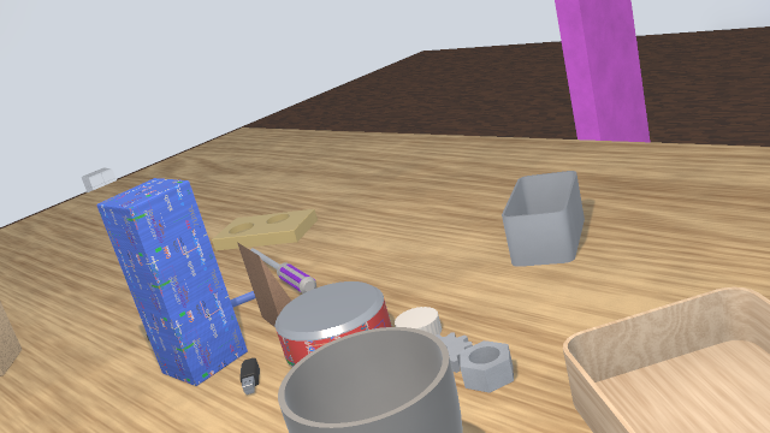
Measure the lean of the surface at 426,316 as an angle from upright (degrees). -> 89
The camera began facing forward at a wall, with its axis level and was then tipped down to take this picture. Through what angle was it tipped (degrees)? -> 20
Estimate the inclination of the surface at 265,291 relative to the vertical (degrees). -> 1
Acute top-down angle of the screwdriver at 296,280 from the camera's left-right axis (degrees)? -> 60
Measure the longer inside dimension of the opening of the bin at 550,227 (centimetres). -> 9.0
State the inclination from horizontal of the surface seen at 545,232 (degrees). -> 90
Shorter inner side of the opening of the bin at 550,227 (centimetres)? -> 4.9
